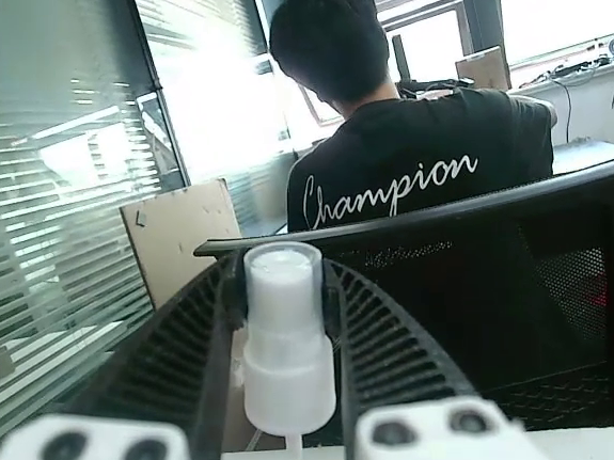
Q1. Say the depth of the spot at pixel 30,197. Use a full sentence.
A1. The camera sees the spot at pixel 30,197 at a depth of 1101 mm.

Q2. Tell me the distance between the camera and the spot at pixel 30,208. Use a full sentence.
A2. Seen from the camera, the spot at pixel 30,208 lies at a depth of 1094 mm.

Q3. distance from camera to the spot at pixel 175,241? Use a full sentence.
A3. The distance from the camera to the spot at pixel 175,241 comes out to 1220 mm.

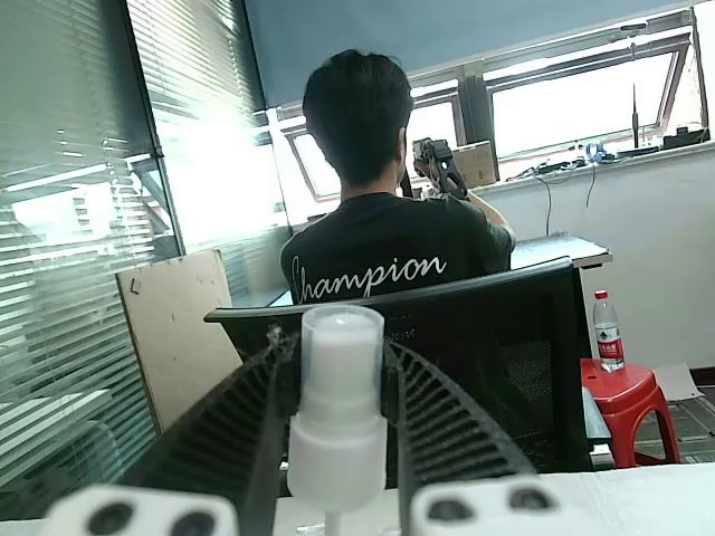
Q4. Say the depth of the spot at pixel 8,452. Use a full sentence.
A4. The camera sees the spot at pixel 8,452 at a depth of 891 mm.

Q5. Tell me the distance between the camera and the spot at pixel 687,332. Use a full sentence.
A5. Seen from the camera, the spot at pixel 687,332 lies at a depth of 2021 mm.

Q6. distance from camera to the spot at pixel 349,363? Use a full sentence.
A6. The distance from the camera to the spot at pixel 349,363 comes out to 121 mm.

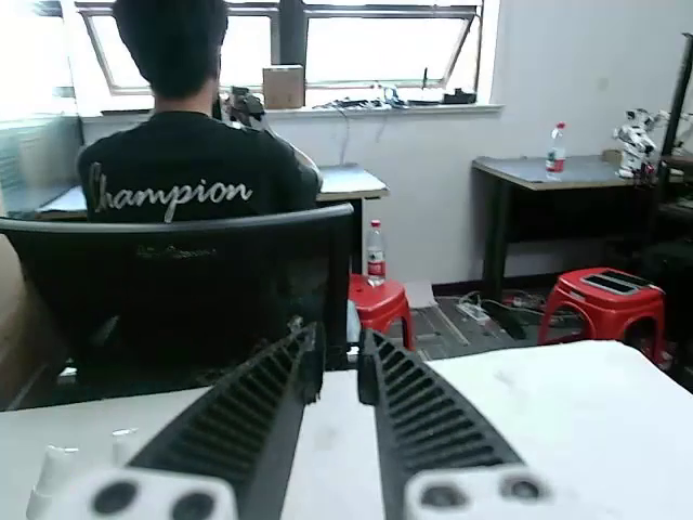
Q7. Say the depth of the spot at pixel 224,306. Use a full sentence.
A7. The camera sees the spot at pixel 224,306 at a depth of 780 mm.

Q8. Tell me the distance between the camera and the spot at pixel 593,171. Use a full sentence.
A8. Seen from the camera, the spot at pixel 593,171 lies at a depth of 2049 mm.

Q9. distance from camera to the spot at pixel 121,103? Use a full sentence.
A9. The distance from the camera to the spot at pixel 121,103 comes out to 2126 mm.

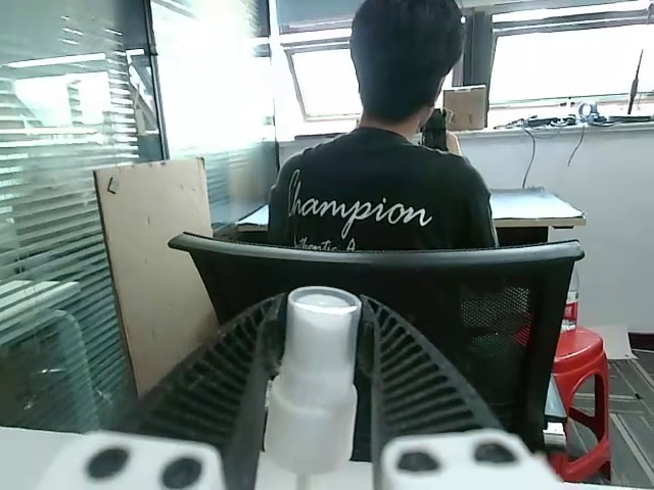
Q10. Say the depth of the spot at pixel 147,298. Use a full sentence.
A10. The camera sees the spot at pixel 147,298 at a depth of 1234 mm.

Q11. Tell me the distance between the camera and the spot at pixel 226,231. Use a full sentence.
A11. Seen from the camera, the spot at pixel 226,231 lies at a depth of 1707 mm.

Q12. distance from camera to the spot at pixel 39,174? Use a full sentence.
A12. The distance from the camera to the spot at pixel 39,174 comes out to 1000 mm.

